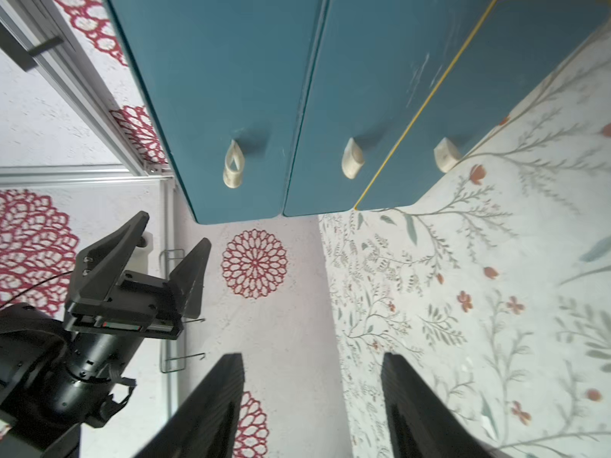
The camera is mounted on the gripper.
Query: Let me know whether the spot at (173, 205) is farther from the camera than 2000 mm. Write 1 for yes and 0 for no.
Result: 0
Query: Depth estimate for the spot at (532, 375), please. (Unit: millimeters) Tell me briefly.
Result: About 179 mm from the camera.
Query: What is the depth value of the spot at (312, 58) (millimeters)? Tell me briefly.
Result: 115 mm or so.
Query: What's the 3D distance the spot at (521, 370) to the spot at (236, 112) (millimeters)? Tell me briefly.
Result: My estimate is 254 mm.
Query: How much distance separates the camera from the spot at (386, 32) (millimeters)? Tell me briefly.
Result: Roughly 110 mm.
